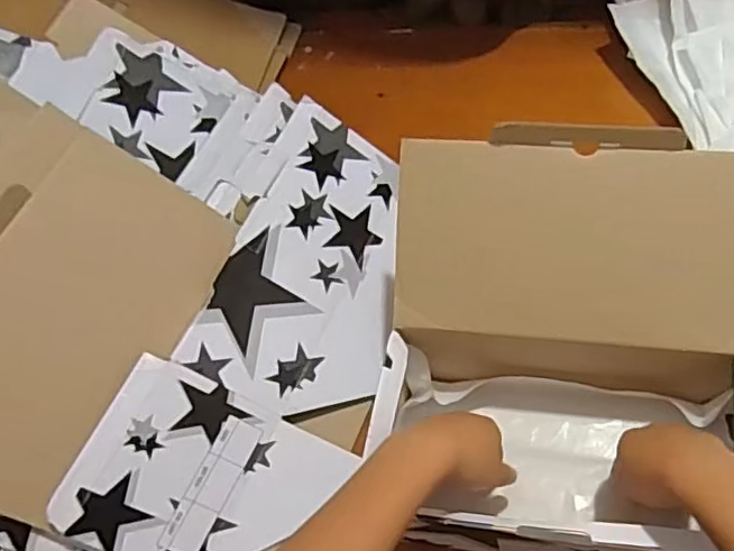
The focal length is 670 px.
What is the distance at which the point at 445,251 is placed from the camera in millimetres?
523

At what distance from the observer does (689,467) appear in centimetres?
38.3

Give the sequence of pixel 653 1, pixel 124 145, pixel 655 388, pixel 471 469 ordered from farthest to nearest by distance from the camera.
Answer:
pixel 653 1 > pixel 124 145 > pixel 655 388 > pixel 471 469

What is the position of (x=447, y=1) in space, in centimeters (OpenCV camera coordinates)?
(11.4, -36.2, 91.4)

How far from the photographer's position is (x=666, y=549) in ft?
1.315

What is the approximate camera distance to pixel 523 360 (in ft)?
1.785

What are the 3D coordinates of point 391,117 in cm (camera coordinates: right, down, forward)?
(3.4, -18.1, 79.2)

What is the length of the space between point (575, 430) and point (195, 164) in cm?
40.6

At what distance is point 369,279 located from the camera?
63.1cm

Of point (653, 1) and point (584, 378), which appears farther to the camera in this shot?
point (653, 1)

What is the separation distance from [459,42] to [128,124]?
17.68 inches

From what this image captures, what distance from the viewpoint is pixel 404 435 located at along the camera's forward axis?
0.411m

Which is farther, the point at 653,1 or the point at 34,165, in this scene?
the point at 653,1

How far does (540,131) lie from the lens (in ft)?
1.593

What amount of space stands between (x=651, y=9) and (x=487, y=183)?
15.66 inches

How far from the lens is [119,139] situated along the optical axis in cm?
59.3

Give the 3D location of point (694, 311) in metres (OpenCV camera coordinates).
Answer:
(0.250, 0.027, 0.475)

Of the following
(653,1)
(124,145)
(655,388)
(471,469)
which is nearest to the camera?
(471,469)

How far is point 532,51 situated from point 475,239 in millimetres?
405

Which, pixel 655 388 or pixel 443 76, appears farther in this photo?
pixel 443 76

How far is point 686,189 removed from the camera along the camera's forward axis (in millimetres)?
460

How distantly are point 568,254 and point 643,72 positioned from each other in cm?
32.9

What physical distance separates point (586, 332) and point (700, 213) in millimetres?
126
